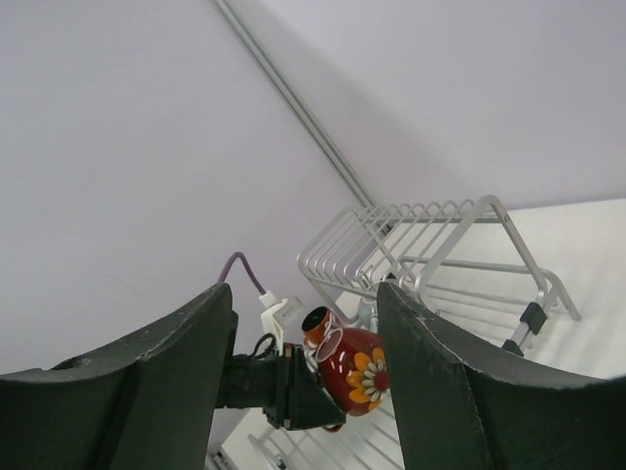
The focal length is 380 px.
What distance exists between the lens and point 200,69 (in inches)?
33.89

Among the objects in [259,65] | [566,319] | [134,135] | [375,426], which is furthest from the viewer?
[259,65]

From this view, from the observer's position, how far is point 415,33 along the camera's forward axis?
0.65m

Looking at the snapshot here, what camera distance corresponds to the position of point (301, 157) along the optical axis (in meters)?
0.98

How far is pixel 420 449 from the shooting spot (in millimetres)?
95

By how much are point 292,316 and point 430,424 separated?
1.337 ft

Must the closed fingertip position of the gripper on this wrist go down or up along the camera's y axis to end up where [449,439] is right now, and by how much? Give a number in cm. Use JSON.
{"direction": "down", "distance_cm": 2.0}

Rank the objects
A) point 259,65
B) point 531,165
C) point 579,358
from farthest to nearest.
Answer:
point 259,65, point 531,165, point 579,358

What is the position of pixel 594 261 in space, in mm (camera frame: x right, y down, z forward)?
(420, 35, 565)

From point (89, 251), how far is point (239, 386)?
48.0cm

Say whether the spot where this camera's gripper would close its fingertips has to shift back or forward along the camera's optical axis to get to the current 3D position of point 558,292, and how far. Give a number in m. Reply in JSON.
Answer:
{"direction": "forward", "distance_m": 0.342}

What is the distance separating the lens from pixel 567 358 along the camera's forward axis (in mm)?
480

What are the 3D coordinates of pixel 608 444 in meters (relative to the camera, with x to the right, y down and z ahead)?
(0.032, 0.022, 0.041)

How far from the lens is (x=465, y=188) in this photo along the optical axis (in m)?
0.82

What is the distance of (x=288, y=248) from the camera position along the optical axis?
0.95m

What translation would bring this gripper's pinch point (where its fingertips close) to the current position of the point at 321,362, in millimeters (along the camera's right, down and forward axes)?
(15, 140, 343)

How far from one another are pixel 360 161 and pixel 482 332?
0.54 meters

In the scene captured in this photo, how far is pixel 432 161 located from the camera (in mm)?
829

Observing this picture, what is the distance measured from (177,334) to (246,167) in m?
0.85

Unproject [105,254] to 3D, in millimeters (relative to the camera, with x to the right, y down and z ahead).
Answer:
(-411, 31, 753)

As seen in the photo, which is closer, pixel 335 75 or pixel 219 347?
pixel 219 347

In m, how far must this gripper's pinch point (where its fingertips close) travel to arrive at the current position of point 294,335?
0.82

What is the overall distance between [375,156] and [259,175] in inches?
11.20

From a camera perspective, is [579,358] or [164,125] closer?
[579,358]

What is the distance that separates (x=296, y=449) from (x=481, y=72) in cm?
70.4

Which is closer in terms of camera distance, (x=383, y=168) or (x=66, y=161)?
(x=66, y=161)

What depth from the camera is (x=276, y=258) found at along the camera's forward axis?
3.068ft
